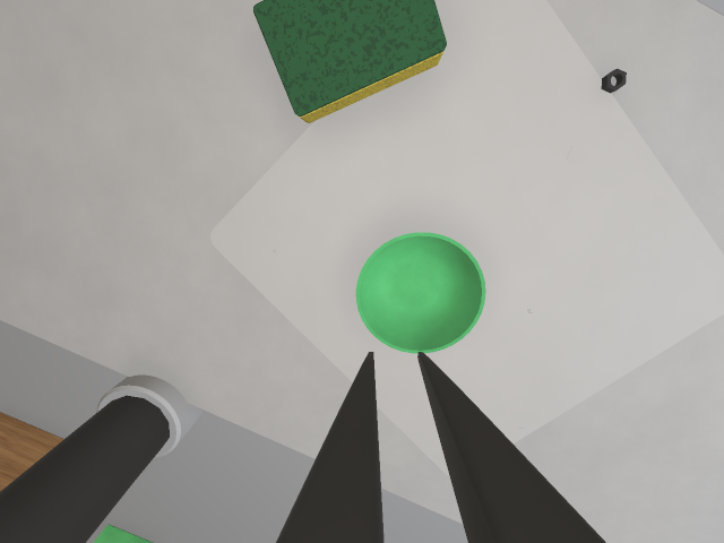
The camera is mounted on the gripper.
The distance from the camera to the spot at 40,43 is 264 mm.
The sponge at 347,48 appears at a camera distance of 218 mm.
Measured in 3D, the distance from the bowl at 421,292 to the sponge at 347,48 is 195 mm.
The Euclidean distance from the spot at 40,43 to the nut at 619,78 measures 453 mm.
